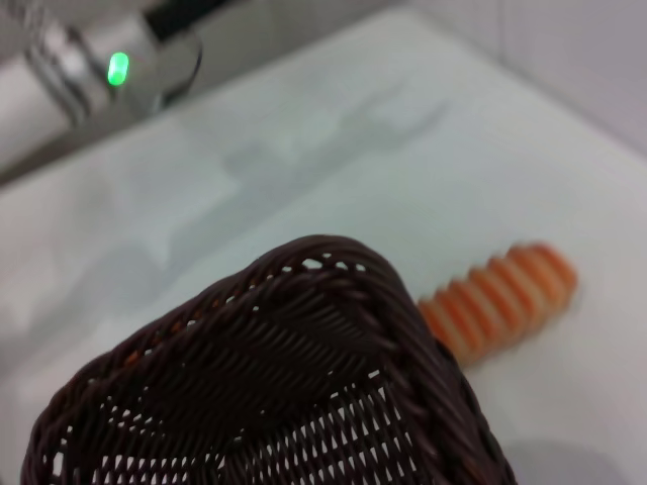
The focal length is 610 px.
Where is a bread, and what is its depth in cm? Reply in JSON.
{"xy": [497, 291], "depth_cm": 43.7}
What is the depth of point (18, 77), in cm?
41.8
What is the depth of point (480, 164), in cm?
59.3
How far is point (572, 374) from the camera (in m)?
0.43
